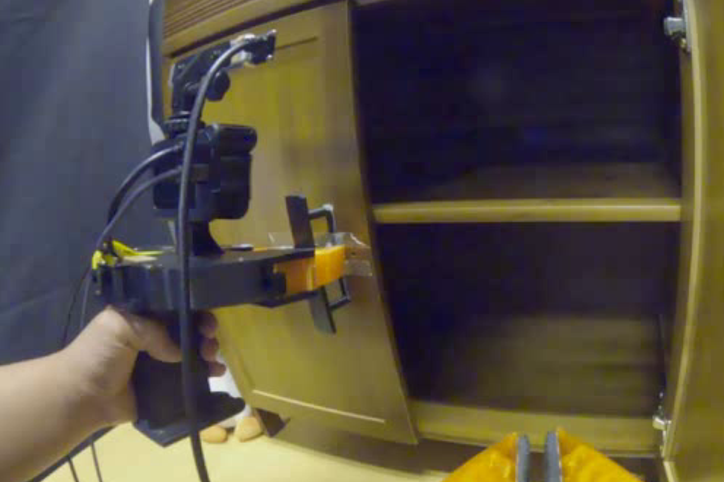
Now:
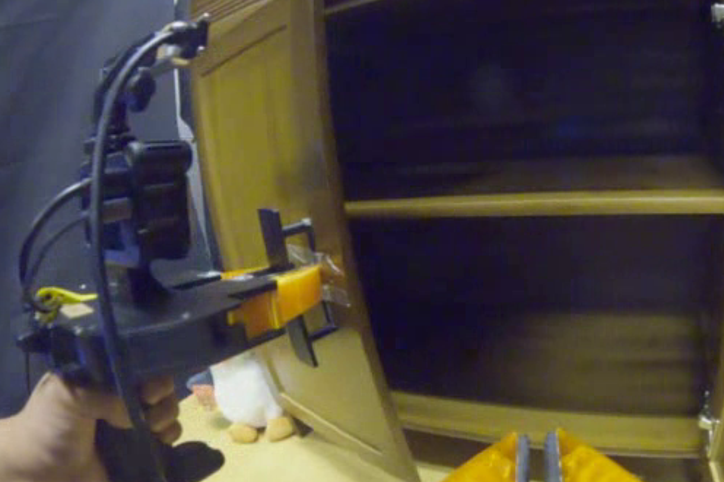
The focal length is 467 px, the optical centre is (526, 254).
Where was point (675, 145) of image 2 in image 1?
[635, 153]
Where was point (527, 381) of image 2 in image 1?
[503, 384]
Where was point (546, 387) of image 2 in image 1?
[520, 389]
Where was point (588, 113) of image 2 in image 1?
[553, 120]
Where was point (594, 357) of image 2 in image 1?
[556, 359]
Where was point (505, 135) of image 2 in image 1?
[471, 141]
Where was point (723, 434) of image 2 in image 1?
[674, 435]
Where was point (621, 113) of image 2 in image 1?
[584, 120]
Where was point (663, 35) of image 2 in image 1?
[626, 45]
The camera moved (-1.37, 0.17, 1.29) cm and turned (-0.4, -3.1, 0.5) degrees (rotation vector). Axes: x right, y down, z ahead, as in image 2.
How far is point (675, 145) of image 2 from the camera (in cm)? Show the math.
In image 1: (635, 153)
Lens distortion: too large to triangulate
Estimated depth ≈ 53.7 cm
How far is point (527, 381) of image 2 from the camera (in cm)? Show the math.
In image 1: (503, 384)
Lens distortion: too large to triangulate
Estimated depth ≈ 52.2 cm
